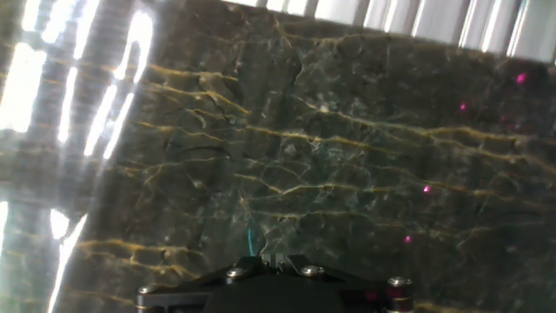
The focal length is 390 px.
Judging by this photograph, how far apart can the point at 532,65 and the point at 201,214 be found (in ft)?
0.893

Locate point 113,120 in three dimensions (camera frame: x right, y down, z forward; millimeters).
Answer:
(-128, -25, 302)

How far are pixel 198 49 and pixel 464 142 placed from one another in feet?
0.694

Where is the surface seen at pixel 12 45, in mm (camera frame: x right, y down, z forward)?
(-208, -83, 304)

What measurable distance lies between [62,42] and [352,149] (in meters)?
0.236

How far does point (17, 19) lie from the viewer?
0.304m

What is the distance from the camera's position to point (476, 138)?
293 mm

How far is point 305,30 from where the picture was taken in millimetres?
297

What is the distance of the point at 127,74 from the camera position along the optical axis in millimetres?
301

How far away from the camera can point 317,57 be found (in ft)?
0.975

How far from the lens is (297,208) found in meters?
0.300

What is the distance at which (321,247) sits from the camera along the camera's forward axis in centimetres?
30.0

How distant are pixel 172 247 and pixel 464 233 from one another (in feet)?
0.726

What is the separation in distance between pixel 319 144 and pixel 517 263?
0.172m

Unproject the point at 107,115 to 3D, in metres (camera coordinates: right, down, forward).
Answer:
(-0.133, -0.029, 0.302)

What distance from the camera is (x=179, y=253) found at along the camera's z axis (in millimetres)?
303

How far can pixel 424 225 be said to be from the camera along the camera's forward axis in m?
0.296

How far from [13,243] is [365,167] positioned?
11.00 inches
